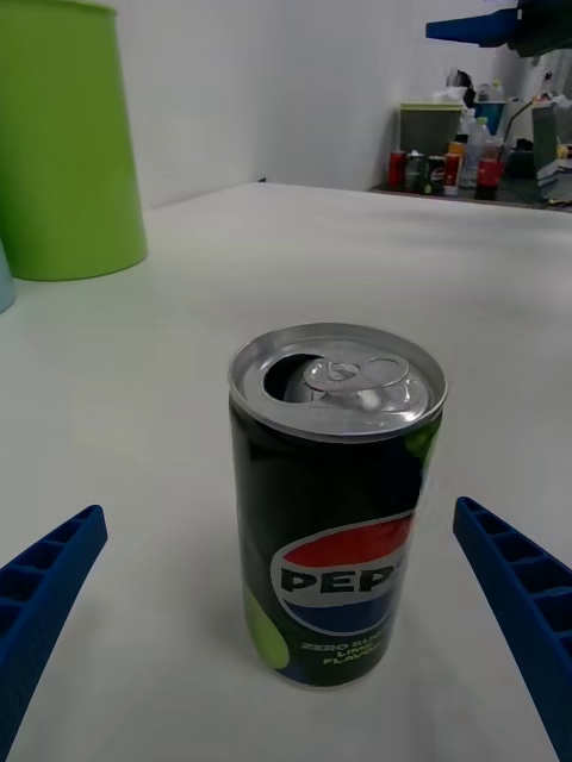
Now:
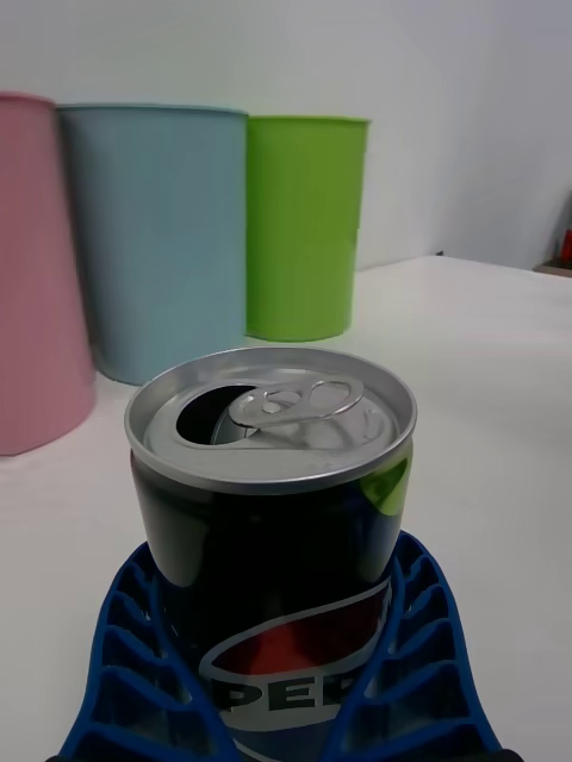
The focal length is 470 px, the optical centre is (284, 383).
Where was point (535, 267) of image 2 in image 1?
[369, 189]
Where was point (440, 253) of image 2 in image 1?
[262, 179]
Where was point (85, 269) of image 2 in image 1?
out of view
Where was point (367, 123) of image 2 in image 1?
[112, 12]
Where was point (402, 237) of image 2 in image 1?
[216, 163]
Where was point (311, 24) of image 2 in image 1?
out of view
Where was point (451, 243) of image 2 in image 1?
[273, 169]
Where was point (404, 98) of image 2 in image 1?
[187, 0]
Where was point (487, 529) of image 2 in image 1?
hidden
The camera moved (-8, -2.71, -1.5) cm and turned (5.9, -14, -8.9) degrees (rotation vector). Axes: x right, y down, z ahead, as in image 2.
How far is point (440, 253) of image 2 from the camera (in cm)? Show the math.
Same point in image 1: (262, 179)
Lens distortion: small
Without the rotation = (262, 179) rotated by (-5.9, 14, 8.9) degrees = (404, 238)
Parallax in x = 404 - 440 = -36 px
Pixels from centre = 404 - 284 = 120 px
Depth = (focal length * move right - pixels from centre * move ahead) / parallax = (470 * (-8) - 120 * (-1.5)) / (-36) = (-3760 - (-180)) / (-36) = -3580 / (-36) = 99.4 cm
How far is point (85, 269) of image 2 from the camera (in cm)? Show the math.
Same point in image 1: out of view, so can't triangulate
Depth by eye ~ 39.4 cm
